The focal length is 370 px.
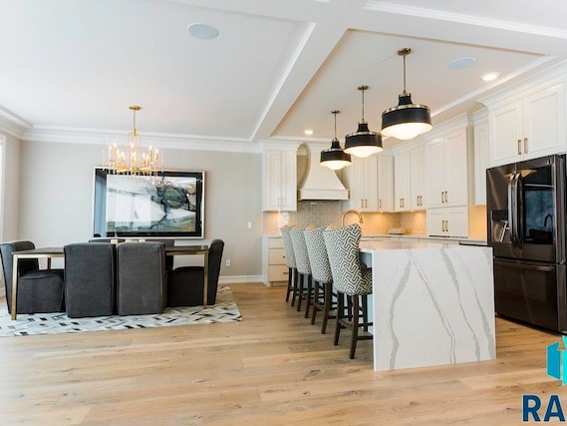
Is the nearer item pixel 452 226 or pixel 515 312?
pixel 515 312

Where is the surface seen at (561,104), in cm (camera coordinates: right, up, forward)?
(262, 102, 338)

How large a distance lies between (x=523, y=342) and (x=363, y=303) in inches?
58.0

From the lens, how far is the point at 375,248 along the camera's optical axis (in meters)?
2.80

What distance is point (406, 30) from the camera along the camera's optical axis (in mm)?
2785

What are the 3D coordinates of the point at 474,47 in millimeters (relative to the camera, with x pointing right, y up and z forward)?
(1682, 1453, 3172)

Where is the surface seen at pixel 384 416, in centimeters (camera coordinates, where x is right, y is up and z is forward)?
(54, -110, 196)

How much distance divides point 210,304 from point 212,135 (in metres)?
2.95

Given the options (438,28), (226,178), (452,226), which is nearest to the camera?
(438,28)

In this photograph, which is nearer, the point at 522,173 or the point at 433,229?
the point at 522,173

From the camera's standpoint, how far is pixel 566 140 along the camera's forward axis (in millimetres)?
3312

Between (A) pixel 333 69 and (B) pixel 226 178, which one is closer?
(A) pixel 333 69

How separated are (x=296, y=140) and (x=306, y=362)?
4404 mm

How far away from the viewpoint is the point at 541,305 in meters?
3.46

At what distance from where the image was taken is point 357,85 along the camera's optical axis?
159 inches

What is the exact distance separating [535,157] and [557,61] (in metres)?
0.89

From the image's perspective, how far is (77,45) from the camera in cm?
321

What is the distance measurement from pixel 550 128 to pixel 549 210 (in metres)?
0.80

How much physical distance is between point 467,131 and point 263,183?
3329mm

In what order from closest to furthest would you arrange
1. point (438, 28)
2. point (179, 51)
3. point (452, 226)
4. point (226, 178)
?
point (438, 28), point (179, 51), point (452, 226), point (226, 178)

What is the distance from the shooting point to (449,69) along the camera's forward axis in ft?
11.8

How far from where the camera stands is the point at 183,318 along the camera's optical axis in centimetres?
410

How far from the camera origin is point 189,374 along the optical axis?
257 cm
